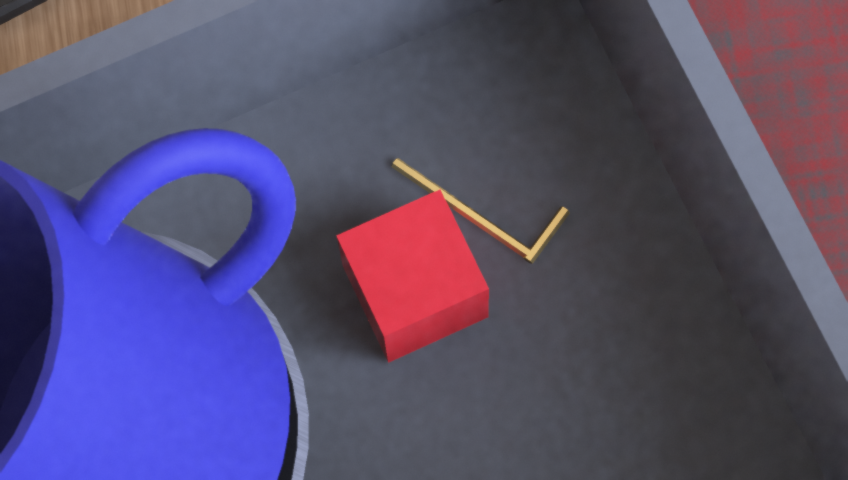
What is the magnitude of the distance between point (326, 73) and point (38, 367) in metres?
0.123

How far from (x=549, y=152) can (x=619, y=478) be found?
9.4cm

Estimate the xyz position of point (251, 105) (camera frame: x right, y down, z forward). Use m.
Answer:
(-0.048, -0.038, 0.643)

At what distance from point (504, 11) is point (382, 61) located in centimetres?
3.8

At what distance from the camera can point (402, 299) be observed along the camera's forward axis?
59.9 centimetres

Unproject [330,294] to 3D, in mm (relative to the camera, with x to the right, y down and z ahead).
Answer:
(-26, 15, 631)

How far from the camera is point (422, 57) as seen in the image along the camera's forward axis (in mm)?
650

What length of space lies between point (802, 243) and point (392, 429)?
12.9cm

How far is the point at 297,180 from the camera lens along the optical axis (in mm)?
640

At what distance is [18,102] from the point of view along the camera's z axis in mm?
572

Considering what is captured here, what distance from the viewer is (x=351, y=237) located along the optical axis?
1.981ft

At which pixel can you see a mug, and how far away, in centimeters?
(140,326), 49.7 centimeters

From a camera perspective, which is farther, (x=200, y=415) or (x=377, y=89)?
(x=377, y=89)

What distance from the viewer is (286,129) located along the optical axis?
2.114ft

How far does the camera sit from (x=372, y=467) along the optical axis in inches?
24.29

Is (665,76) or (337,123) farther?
(337,123)

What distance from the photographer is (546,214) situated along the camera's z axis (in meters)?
0.636

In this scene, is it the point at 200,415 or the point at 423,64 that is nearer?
the point at 200,415
